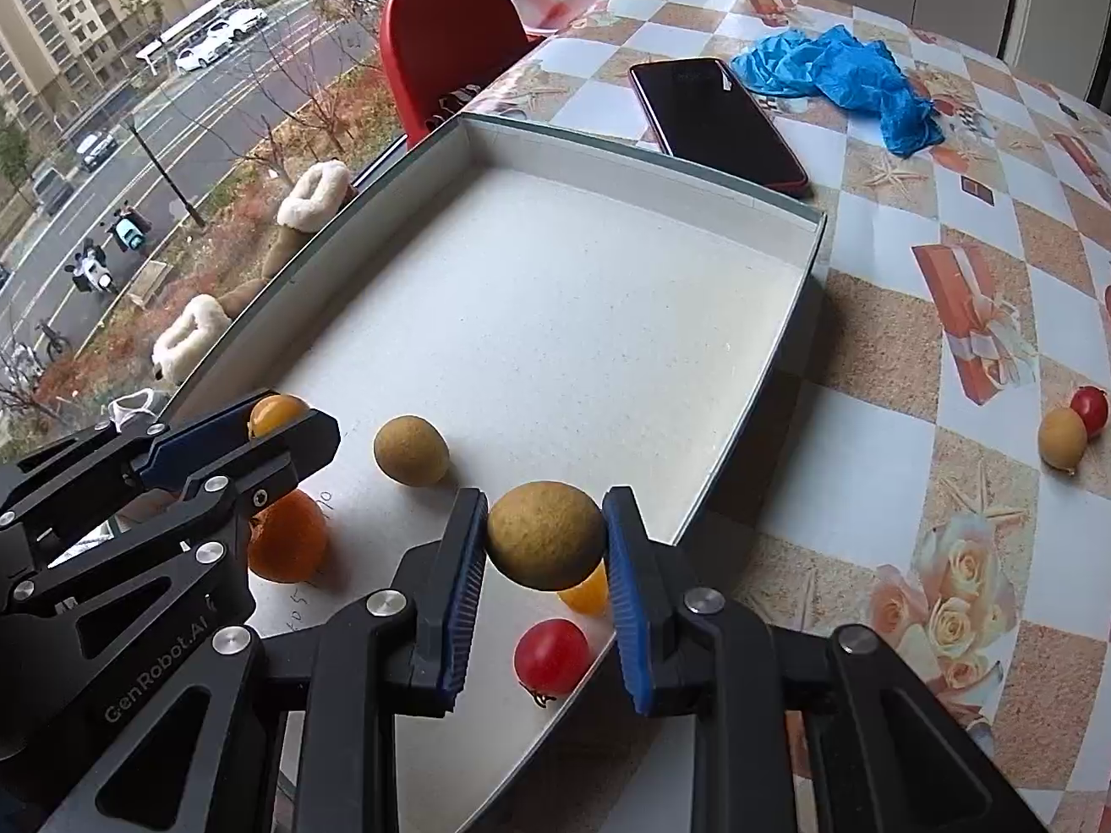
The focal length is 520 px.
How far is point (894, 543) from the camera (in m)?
0.15
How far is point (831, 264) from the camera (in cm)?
21.8
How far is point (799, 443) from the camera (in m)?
0.18
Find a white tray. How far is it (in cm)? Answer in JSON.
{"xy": [580, 305], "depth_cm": 22.6}
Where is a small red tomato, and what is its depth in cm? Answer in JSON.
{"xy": [552, 656], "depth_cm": 13.7}
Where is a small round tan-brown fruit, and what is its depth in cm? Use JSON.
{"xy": [547, 534], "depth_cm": 10.3}
